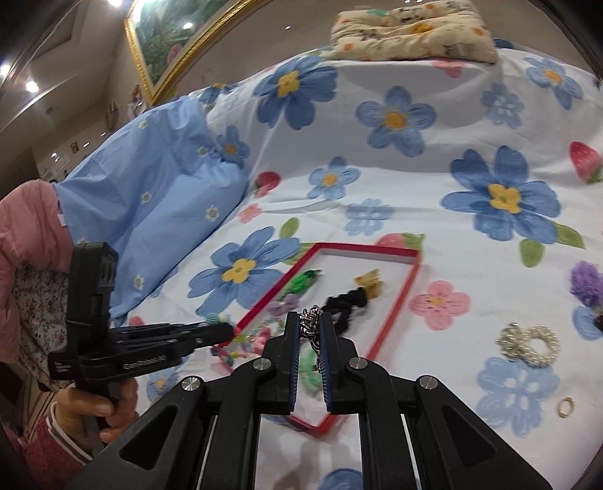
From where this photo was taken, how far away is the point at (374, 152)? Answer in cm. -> About 49.6 cm.
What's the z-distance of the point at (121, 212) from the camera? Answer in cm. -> It's roughly 59.3 cm from the lens.
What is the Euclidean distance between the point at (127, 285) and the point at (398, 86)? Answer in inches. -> Roughly 35.3 in.
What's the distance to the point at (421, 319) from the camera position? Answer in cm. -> 26.6 cm from the camera.
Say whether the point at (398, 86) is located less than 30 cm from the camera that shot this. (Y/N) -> N
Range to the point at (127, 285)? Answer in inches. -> About 21.5 in from the camera.
